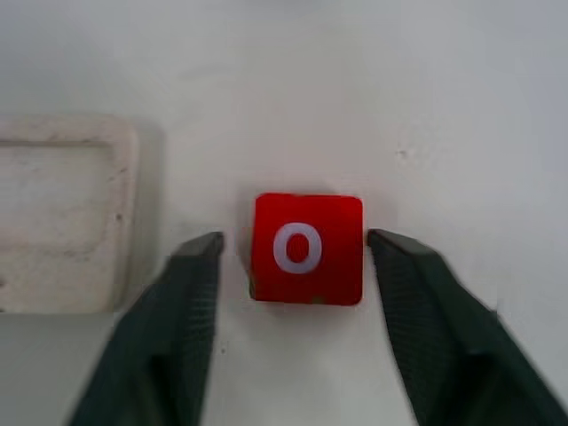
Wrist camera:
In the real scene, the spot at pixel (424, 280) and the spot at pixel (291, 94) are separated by 3.0 inches, point to point.
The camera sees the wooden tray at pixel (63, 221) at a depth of 4.1 inches.
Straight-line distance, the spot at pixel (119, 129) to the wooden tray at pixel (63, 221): 1.3 inches.
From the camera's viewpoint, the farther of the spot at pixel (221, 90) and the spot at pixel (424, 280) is the spot at pixel (221, 90).
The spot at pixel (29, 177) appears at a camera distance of 4.2 inches.
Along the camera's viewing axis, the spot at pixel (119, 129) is 4.1 inches out.
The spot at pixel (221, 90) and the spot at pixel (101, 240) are 2.4 inches apart.
